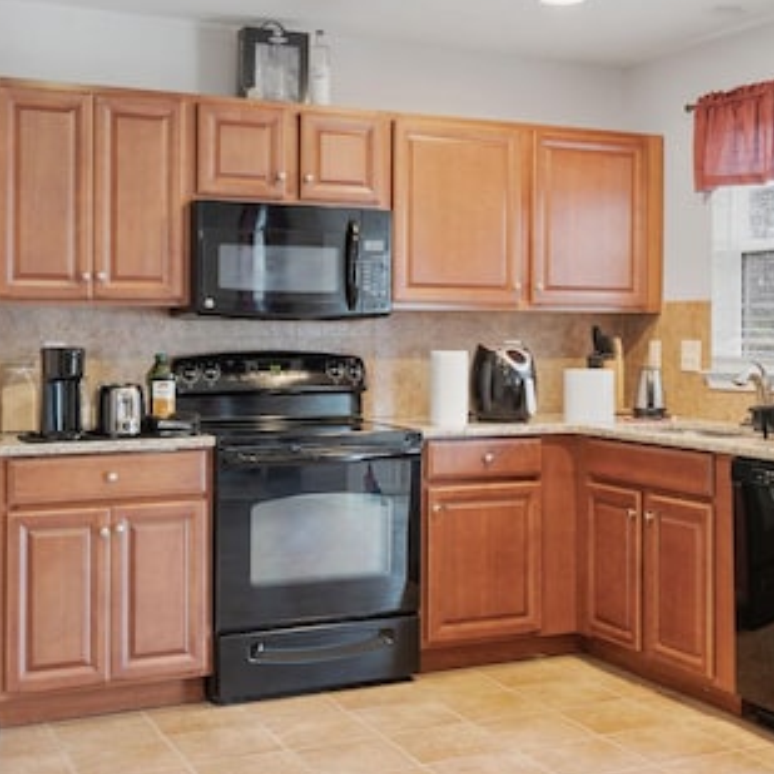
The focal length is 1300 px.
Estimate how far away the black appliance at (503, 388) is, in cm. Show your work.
Edge pixels: (505, 343), (505, 423)
Real size ≈ 32.1 cm
Apparent size = 423 − 343 = 80 px
Distance from the camera = focal length × real size ÷ apparent size = 1300 × 32.1 ÷ 80 = 521.6 cm
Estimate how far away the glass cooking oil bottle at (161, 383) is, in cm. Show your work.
Edge pixels: (160, 353), (162, 421)
Real size ≈ 24.3 cm
Apparent size = √((162 − 160)² + (421 − 353)²) = 68 px
Distance from the camera = focal length × real size ÷ apparent size = 1300 × 24.3 ÷ 68 = 464.6 cm
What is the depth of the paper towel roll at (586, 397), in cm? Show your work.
Edge pixels: (589, 367), (589, 426)
Real size ≈ 23.4 cm
Apparent size = 426 − 367 = 59 px
Distance from the camera = focal length × real size ÷ apparent size = 1300 × 23.4 ÷ 59 = 515.6 cm
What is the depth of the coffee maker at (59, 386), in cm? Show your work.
Edge pixels: (62, 344), (61, 440)
Real size ≈ 32.6 cm
Apparent size = √((62 − 61)² + (440 − 344)²) = 96 px
Distance from the camera = focal length × real size ÷ apparent size = 1300 × 32.6 ÷ 96 = 441.5 cm
